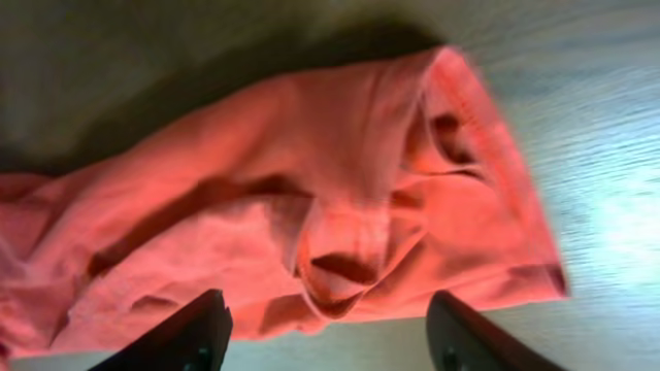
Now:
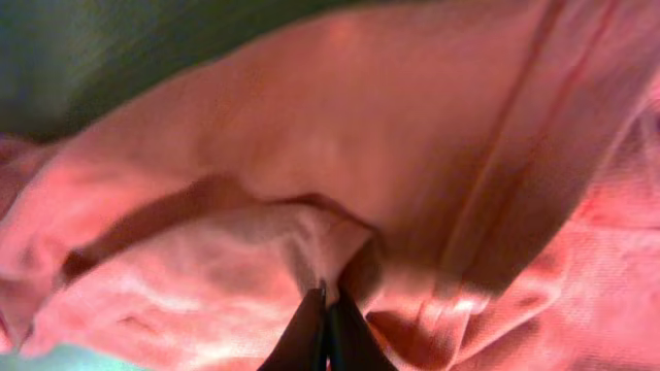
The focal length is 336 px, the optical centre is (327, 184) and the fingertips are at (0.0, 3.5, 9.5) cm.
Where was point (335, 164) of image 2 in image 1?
[290, 160]
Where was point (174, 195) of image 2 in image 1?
[181, 197]
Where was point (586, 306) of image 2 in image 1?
[447, 230]
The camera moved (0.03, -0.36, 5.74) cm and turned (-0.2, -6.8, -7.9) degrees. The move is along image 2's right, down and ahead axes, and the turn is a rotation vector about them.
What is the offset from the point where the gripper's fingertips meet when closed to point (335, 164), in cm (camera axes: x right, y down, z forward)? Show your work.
Same point in image 1: (290, 160)
Lens distortion: small
Corrected for the turn = (290, 160) rotated by (0.2, 6.8, 7.9) degrees = (334, 157)
Shift in y = 157 - 164 = -7 px, too small to triangulate
Depth ≈ 9.9 cm
Right of the camera = (x - centre x) × depth / focal length = (335 - 327) × 9.9 / 336 = 0.2 cm
Down from the camera = (y - centre y) × depth / focal length = (164 - 184) × 9.9 / 336 = -0.6 cm
From the fingertips = (right, down, depth) - fingertips = (0.2, -0.6, 9.9) - (0.0, 3.5, 9.5) = (0.2, -4.1, 0.4) cm
Between the fingers? no
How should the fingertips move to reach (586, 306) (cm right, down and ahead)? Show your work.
Same point in image 1: (447, 230)
Lens distortion: small
Corrected for the turn = (447, 230) rotated by (0.2, 6.8, 7.9) degrees = (486, 251)
Shift in x = 486 - 586 = -100 px
Pixels from centre = 486 - 327 = 159 px
Depth = (focal length × move right - pixels from centre × move ahead) / shift = (336 × 0.03 - 159 × 5.74) / (-100) = (10.08 - 912.66) / (-100) = -902.58 / (-100) = 9.0 cm
Right of the camera = (x - centre x) × depth / focal length = (586 - 327) × 9.0 / 336 = 6.9 cm
Down from the camera = (y - centre y) × depth / focal length = (306 - 184) × 9.0 / 336 = 3.3 cm
From the fingertips = (right, down, depth) - fingertips = (6.9, 3.3, 9.0) - (0.0, 3.5, 9.5) = (6.9, -0.2, -0.5) cm
Between the fingers? no
